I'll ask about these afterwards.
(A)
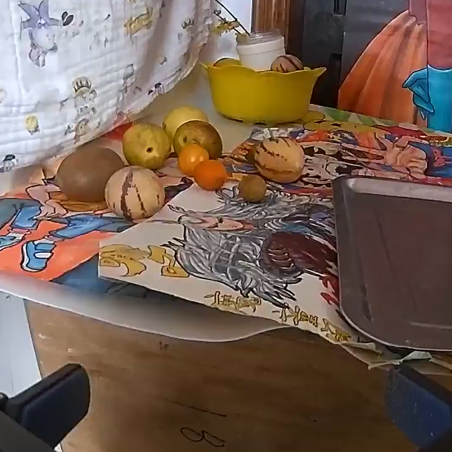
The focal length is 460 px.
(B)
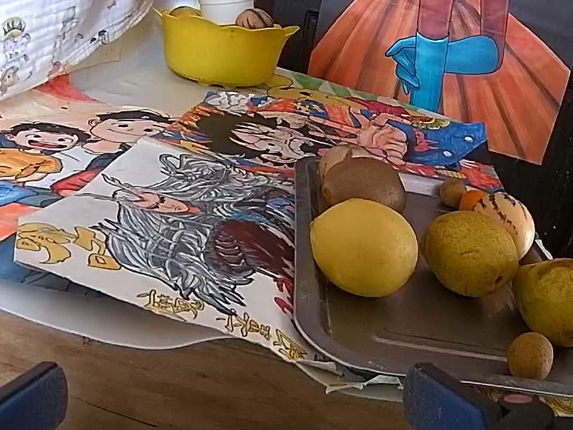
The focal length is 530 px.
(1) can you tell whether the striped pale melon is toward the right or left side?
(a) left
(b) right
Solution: (b)
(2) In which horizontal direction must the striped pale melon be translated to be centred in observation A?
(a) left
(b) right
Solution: (b)
